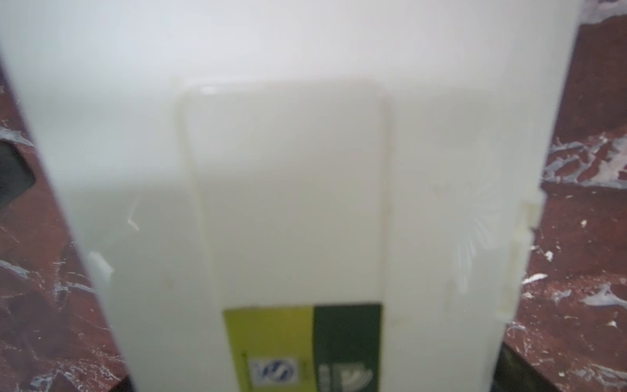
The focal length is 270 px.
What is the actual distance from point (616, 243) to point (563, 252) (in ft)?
0.076

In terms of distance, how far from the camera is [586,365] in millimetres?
151

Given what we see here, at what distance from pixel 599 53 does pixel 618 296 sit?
118mm

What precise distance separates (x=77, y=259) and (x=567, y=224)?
303 millimetres

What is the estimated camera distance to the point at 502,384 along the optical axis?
69 mm

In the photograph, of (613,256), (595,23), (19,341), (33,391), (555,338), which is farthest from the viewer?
(33,391)

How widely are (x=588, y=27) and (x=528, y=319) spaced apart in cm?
14.0

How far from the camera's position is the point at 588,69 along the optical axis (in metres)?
0.102

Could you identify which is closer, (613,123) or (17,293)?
(613,123)

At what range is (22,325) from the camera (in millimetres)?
241

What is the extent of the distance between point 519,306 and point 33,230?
318 millimetres

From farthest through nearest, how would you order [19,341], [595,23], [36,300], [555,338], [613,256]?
1. [19,341]
2. [36,300]
3. [555,338]
4. [613,256]
5. [595,23]

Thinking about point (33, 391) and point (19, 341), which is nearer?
point (19, 341)

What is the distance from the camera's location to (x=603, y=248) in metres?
0.126

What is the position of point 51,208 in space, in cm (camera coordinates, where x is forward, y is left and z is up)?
(18.9, 17.2, -0.7)

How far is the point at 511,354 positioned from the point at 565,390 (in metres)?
0.156

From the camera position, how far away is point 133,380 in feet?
0.220

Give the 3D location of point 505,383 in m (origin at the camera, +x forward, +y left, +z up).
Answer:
(0.068, -0.051, -0.046)

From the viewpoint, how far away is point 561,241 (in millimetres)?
129

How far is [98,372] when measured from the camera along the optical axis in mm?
246

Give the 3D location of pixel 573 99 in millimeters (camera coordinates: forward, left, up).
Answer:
(107, -113, 39)

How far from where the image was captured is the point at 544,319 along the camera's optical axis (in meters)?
0.146
